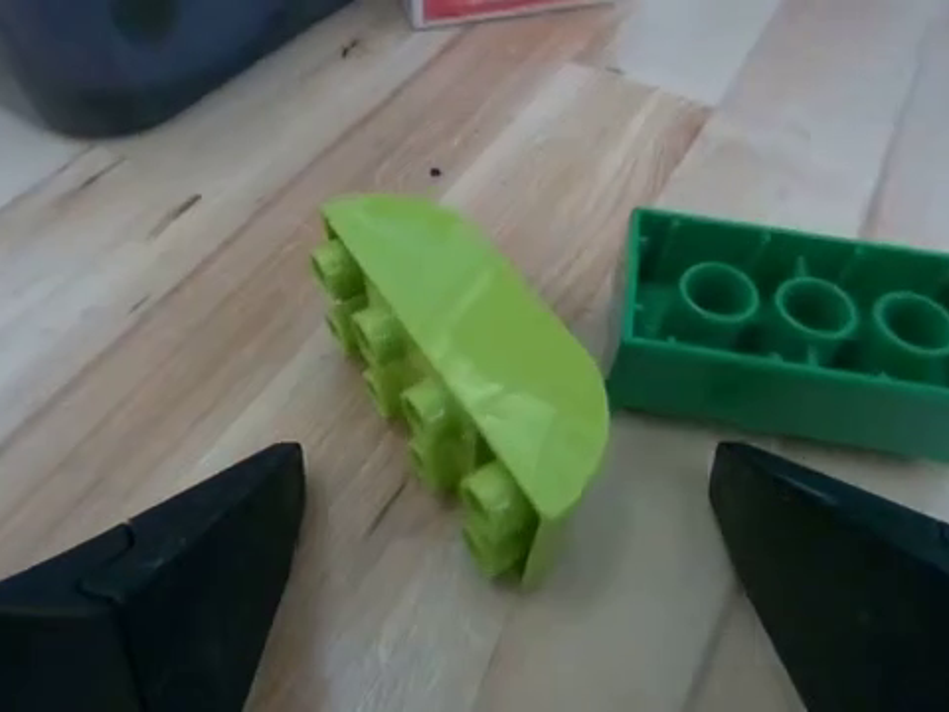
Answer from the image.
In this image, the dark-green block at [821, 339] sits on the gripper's right.
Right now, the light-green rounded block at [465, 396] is 2.8 centimeters from the gripper tips.
